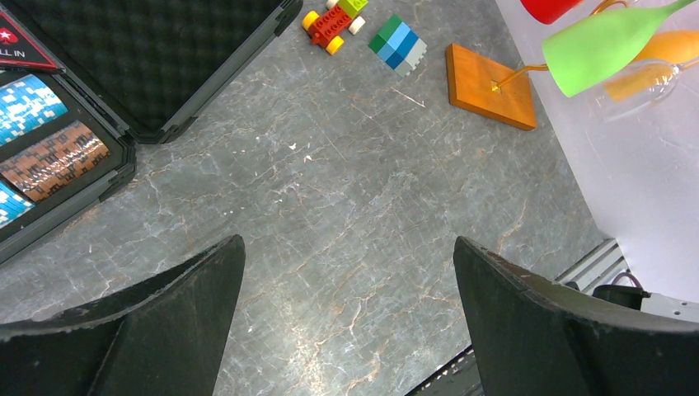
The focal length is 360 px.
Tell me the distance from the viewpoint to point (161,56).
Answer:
Estimated at 33.3 centimetres.
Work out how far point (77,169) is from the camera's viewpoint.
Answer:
Around 30.0 centimetres.
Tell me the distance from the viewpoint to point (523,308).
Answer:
The depth is 8.8 centimetres.
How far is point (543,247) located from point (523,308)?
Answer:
I'd say 64.7 centimetres.
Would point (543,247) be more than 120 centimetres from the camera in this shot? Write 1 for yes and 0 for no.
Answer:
0
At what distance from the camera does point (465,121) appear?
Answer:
Estimated at 64.0 centimetres.
